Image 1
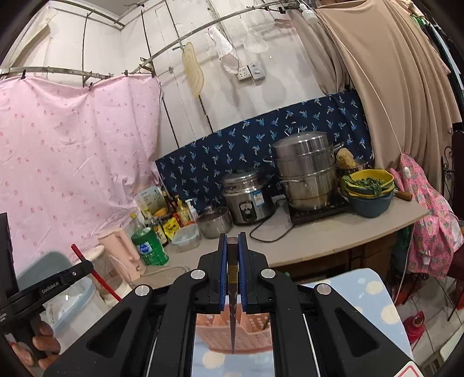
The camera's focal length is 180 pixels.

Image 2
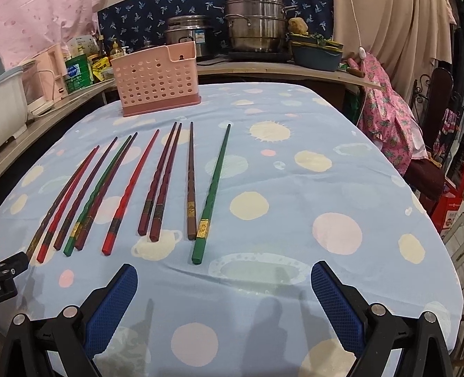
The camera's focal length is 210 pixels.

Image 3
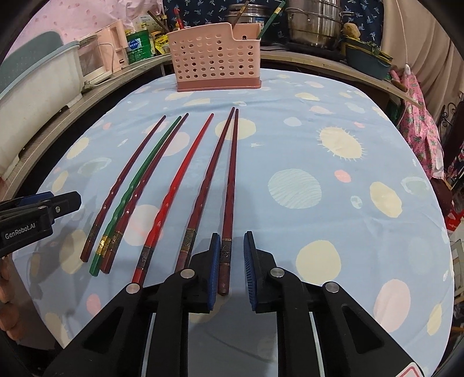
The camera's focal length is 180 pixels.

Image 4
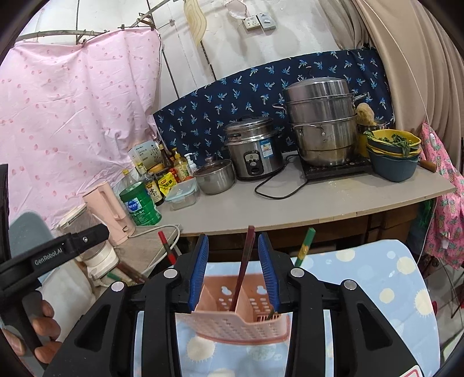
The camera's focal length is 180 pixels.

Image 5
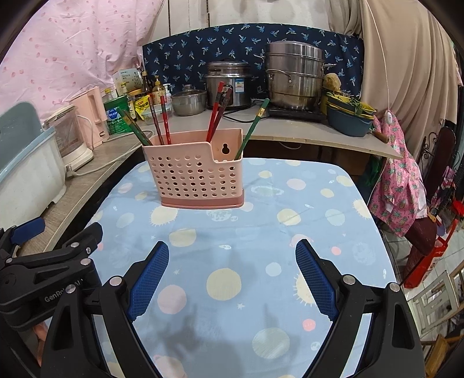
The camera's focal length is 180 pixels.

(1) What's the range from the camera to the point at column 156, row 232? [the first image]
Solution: Roughly 96.9 centimeters.
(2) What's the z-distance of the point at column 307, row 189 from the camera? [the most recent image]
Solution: The depth is 40.5 centimeters.
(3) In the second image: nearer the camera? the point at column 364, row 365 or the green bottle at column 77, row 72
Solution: It's the point at column 364, row 365.
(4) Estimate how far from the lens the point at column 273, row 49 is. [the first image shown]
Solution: It's roughly 91.9 centimeters from the lens.
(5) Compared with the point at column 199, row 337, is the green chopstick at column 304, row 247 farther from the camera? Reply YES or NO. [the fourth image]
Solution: NO
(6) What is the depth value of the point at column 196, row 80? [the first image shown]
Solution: Estimated at 85.4 centimeters.
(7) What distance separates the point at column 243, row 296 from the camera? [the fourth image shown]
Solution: Estimated at 24.7 centimeters.
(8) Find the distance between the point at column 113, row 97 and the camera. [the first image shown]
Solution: The depth is 83.2 centimeters.
